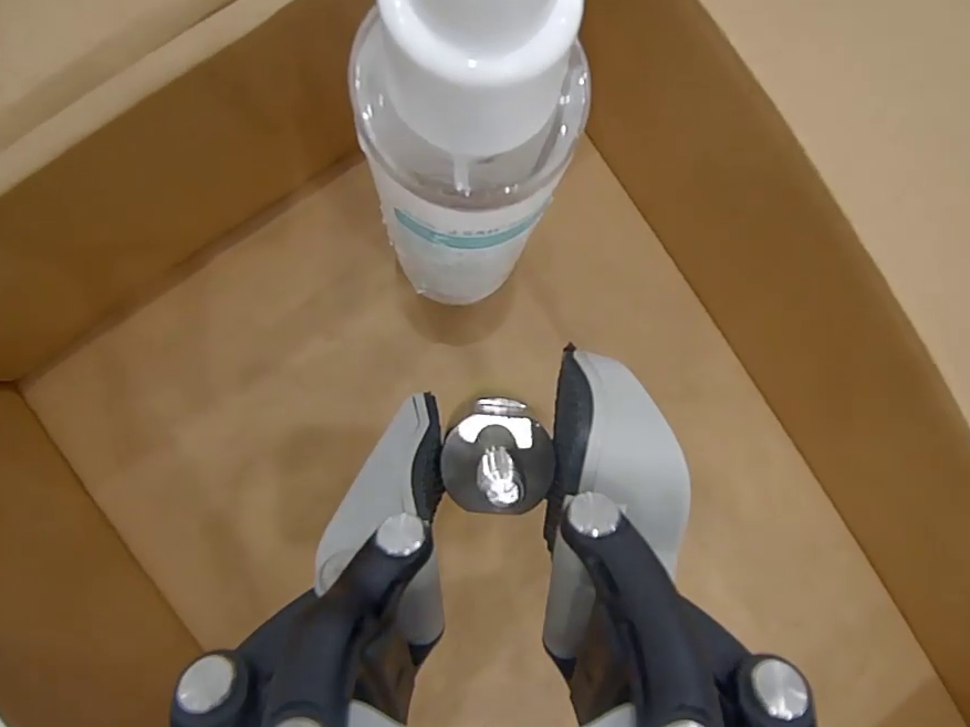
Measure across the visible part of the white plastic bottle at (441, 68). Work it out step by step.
True span: about 3.7 cm
Edges: (350, 68), (586, 68)
Span in the image = 586 - 350 = 236 px
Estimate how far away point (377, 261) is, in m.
0.177
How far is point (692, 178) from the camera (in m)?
0.152
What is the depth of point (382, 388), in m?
0.177
